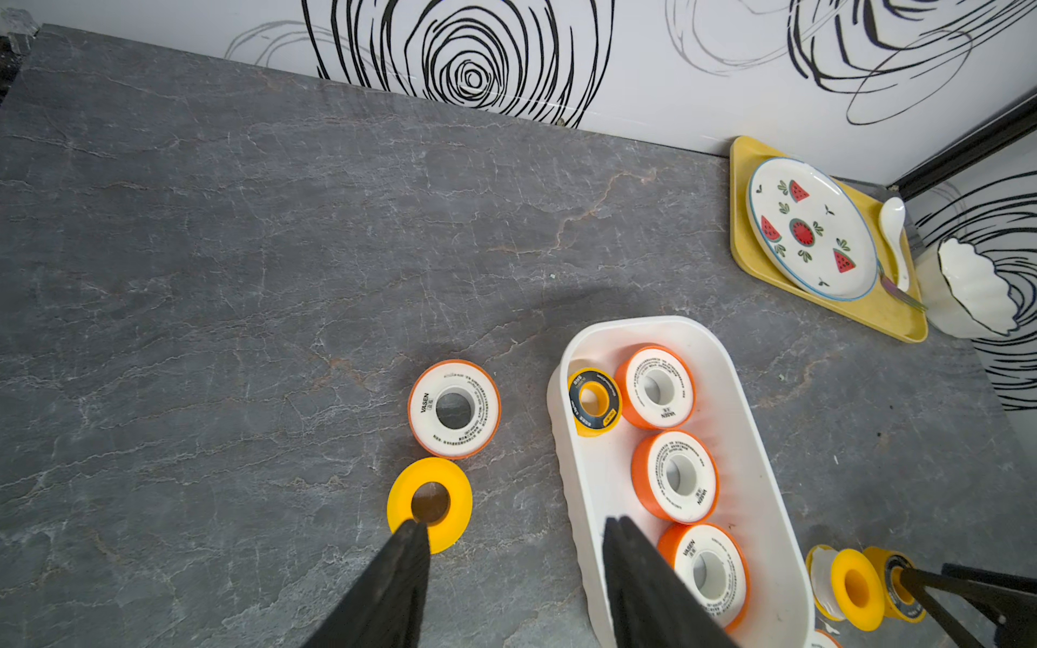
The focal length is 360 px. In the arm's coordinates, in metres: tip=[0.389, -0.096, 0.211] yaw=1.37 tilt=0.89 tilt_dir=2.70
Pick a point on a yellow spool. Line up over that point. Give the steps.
Yellow spool: pixel (430, 471)
Going straight down, the gripper lands at: (442, 503)
Gap right in the image ≈ -0.011 m
Gap up in the image ≈ 0.020 m
Image right, in the arm's axes = (cos(yaw), sin(yaw)) = (cos(1.37), sin(1.37)) = (0.199, 0.980)
Image up, in the arm's axes = (-sin(yaw), cos(yaw)) = (-0.980, 0.199)
Move = gap right · image right + gap up · image up = -0.011 · (0.199, 0.980) + 0.020 · (-0.980, 0.199) = (-0.022, -0.007) m
New position = tip + move = (0.389, -0.096) + (-0.022, -0.007) = (0.367, -0.103) m
Distance to move = √((-0.022)² + (-0.007)²) = 0.023 m
Lined up already (within 0.02 m)? 0.023 ≥ 0.02, so no
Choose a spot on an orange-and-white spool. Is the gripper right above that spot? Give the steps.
Orange-and-white spool: pixel (653, 376)
Going straight down, the gripper lands at: (442, 503)
Gap right in the image ≈ 0.191 m
Gap up in the image ≈ 0.101 m
Image right, in the arm's axes = (cos(yaw), sin(yaw)) = (cos(1.37), sin(1.37)) = (0.199, 0.980)
Image up, in the arm's axes = (-sin(yaw), cos(yaw)) = (-0.980, 0.199)
Move = gap right · image right + gap up · image up = 0.191 · (0.199, 0.980) + 0.101 · (-0.980, 0.199) = (-0.061, 0.207) m
New position = tip + move = (0.389, -0.096) + (-0.061, 0.207) = (0.328, 0.111) m
Distance to move = √((-0.061)² + 0.207²) = 0.216 m
Lined up (within 0.02 m)? 0.216 ≥ 0.02, so no
